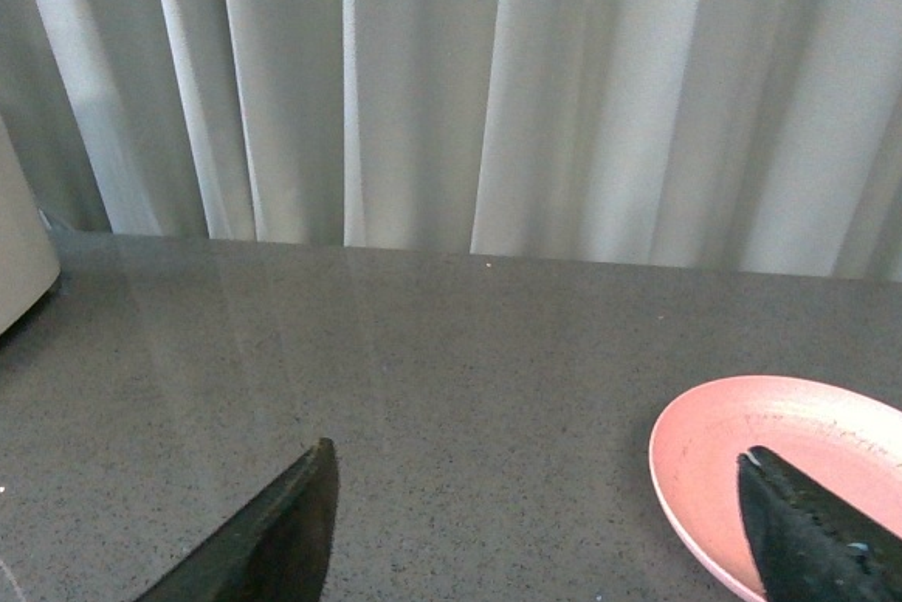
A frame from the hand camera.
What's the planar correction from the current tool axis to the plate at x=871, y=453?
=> Right 10.9 inches, down 8.9 inches
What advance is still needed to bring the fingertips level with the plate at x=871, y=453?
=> ~10.3 inches
